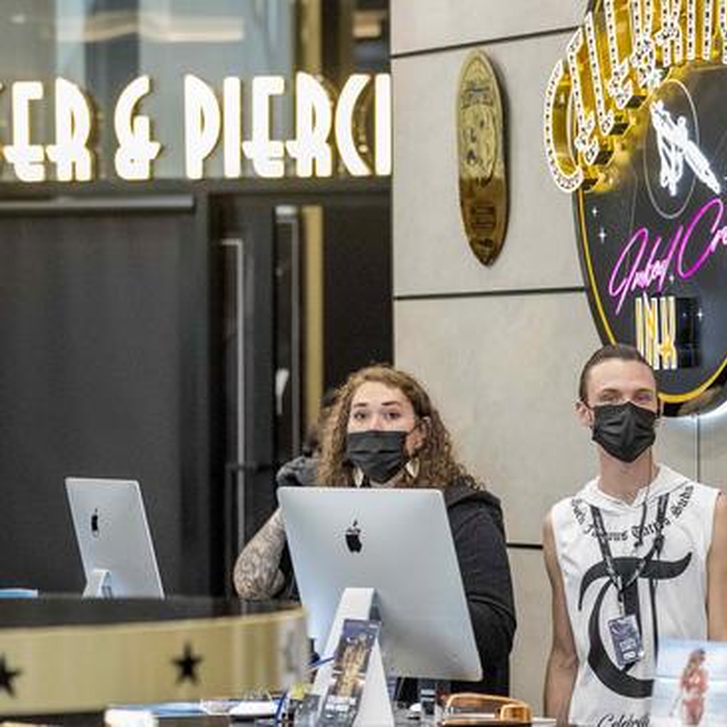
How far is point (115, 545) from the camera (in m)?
8.896
